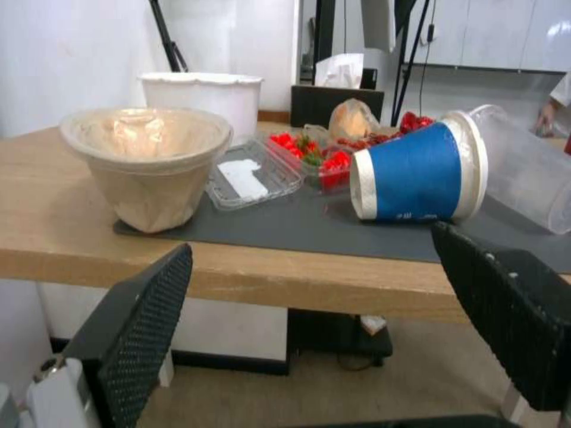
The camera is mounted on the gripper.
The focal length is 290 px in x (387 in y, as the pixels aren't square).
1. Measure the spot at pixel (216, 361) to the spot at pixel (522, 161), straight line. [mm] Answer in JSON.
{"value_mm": 1024}
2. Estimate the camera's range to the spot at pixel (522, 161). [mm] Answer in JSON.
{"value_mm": 312}
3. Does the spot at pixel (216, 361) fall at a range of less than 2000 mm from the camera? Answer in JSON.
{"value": true}
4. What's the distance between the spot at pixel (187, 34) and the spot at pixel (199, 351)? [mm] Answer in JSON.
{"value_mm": 805}
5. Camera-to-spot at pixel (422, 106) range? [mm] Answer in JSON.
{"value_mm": 2726}
